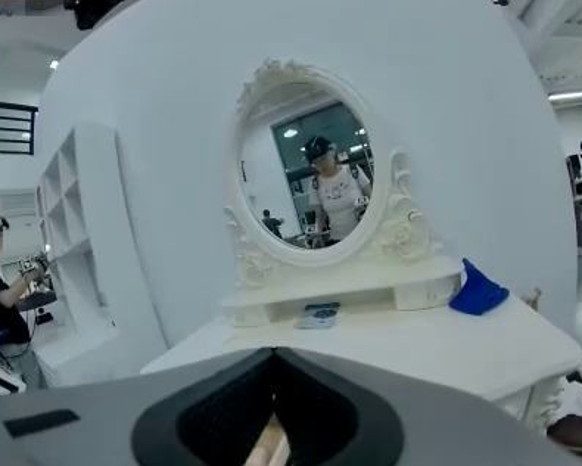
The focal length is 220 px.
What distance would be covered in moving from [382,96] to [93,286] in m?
2.03

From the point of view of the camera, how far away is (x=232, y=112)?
2.385 feet

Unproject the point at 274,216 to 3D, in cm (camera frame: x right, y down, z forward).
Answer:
(-5.6, -5.9, 76.9)

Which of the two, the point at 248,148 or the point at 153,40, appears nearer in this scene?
the point at 248,148

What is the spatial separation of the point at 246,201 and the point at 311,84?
17.80 inches

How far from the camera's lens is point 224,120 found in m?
0.79

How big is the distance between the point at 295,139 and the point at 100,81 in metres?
1.57

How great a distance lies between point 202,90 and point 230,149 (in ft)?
1.10

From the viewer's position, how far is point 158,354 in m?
1.02

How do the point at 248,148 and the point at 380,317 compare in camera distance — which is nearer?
the point at 380,317

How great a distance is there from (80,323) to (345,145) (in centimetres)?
191.7

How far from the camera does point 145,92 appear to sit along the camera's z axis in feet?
3.03

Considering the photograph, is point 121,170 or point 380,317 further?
point 121,170

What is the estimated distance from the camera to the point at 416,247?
60.6 centimetres

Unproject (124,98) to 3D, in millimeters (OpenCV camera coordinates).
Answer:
(-960, -801, 986)

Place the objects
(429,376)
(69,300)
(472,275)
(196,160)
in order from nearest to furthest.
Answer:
1. (429,376)
2. (472,275)
3. (196,160)
4. (69,300)

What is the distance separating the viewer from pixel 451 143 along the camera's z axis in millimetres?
557

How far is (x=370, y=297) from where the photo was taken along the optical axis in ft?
2.13

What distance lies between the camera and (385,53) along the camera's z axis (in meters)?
0.57

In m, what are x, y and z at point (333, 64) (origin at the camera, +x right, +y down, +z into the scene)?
(0.147, -0.549, 0.626)

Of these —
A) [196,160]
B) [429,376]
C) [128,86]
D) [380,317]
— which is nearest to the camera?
[429,376]

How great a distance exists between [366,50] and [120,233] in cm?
134.3

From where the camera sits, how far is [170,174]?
0.91 metres
